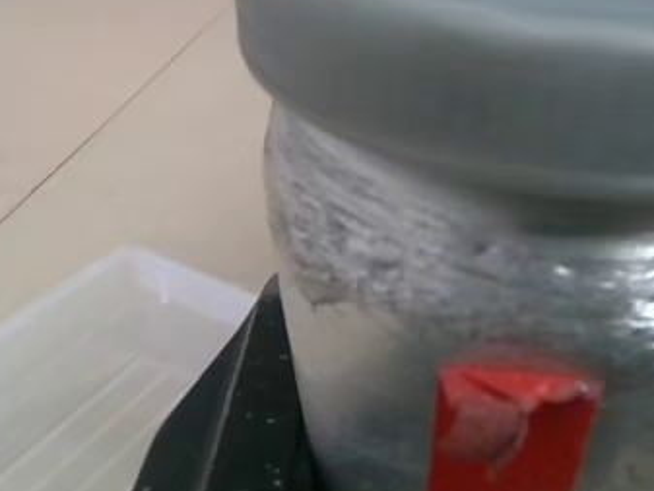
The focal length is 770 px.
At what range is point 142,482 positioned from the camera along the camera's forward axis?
0.063 meters

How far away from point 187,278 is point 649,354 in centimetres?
28.6

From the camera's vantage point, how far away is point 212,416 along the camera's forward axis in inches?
2.65

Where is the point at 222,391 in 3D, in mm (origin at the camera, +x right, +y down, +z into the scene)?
(-9, 13, 70)

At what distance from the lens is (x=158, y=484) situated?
62mm

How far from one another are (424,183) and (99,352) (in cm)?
26.8

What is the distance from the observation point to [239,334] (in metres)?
0.077

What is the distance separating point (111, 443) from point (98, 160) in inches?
8.03

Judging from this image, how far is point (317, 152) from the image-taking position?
0.185ft

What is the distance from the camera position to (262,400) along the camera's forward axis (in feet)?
0.221

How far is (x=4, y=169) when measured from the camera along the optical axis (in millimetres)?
424

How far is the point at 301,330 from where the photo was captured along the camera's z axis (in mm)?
61

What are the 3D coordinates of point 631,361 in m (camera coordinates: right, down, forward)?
(0.021, 0.008, 0.052)

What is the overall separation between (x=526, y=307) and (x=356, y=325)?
13 millimetres

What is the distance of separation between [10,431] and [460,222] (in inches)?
10.09

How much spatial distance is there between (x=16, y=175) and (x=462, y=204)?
0.405 m

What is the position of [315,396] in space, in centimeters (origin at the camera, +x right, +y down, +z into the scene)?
(-0.1, 1.2, 6.2)

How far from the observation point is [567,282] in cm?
5.2
